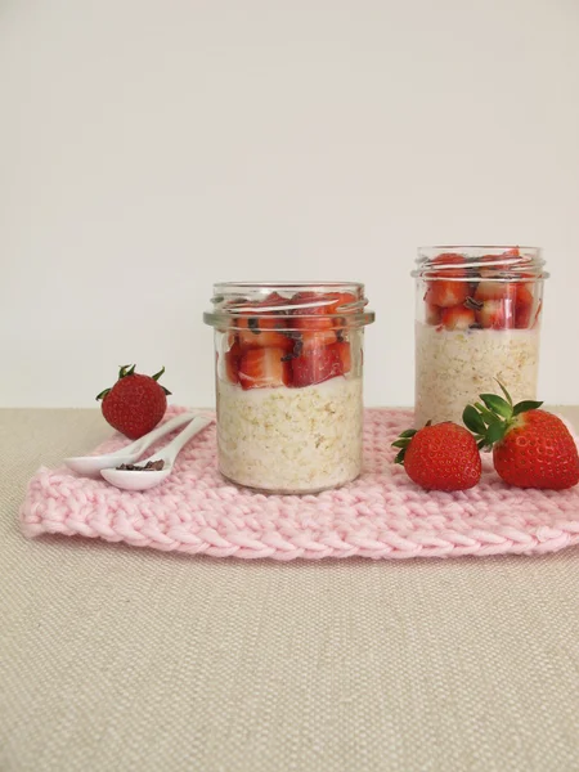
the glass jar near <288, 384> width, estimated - 7.2 centimetres
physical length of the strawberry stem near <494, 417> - 3.8 centimetres
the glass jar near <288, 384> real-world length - 10.4 centimetres
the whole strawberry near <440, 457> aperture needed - 3.5 centimetres
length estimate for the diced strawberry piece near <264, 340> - 2.6 centimetres
